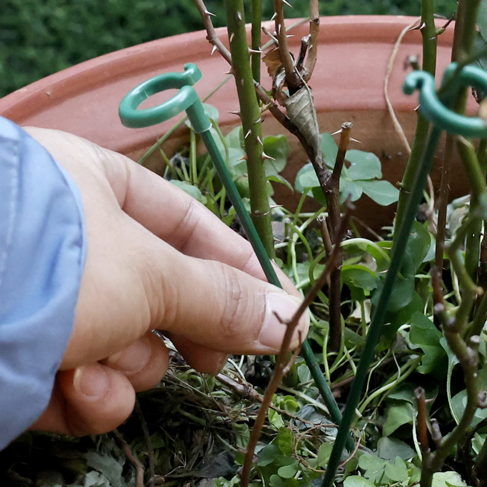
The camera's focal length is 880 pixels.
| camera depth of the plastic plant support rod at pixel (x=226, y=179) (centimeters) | 35.9 |
